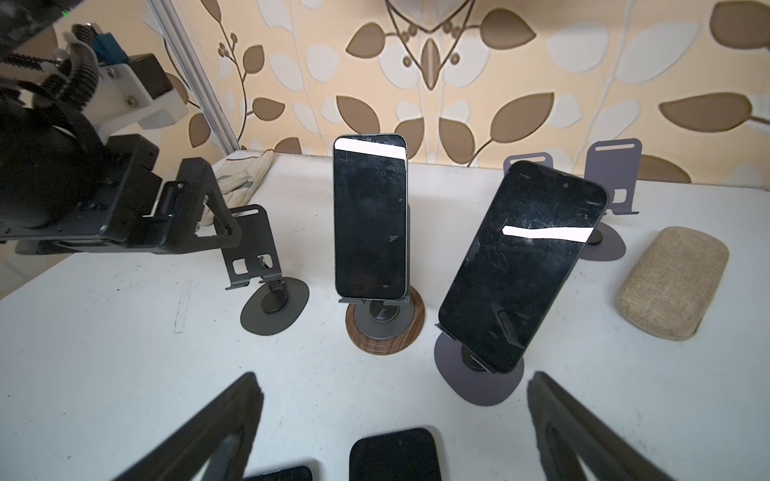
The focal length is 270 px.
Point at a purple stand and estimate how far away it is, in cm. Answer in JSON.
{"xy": [472, 385], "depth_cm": 25.7}
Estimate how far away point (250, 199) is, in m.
0.56
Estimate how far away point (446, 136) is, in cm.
55.6
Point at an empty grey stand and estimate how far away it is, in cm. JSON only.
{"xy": [258, 250], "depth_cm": 30.6}
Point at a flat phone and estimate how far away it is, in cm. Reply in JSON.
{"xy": [394, 455], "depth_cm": 22.4}
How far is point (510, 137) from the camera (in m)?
0.52
